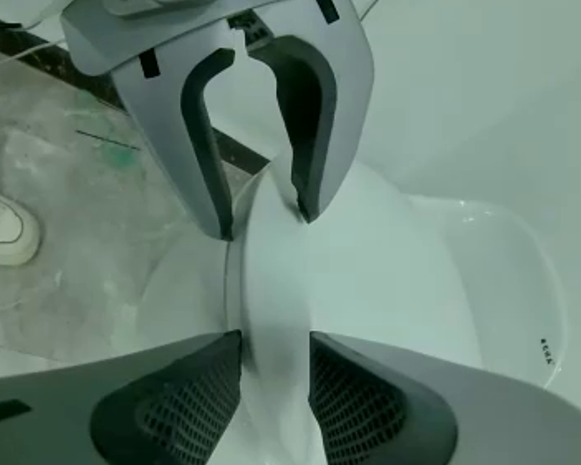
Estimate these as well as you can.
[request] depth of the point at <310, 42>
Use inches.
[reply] The camera is 3 inches from the point at <310, 42>.
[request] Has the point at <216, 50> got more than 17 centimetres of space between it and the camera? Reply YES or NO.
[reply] NO
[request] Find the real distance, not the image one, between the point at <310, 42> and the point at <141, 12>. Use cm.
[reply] About 6 centimetres.
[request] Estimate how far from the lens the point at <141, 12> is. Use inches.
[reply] Close to 2 inches.
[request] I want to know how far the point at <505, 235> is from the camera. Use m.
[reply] Looks like 0.40 metres.
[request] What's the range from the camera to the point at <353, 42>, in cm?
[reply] It's 8 centimetres away.
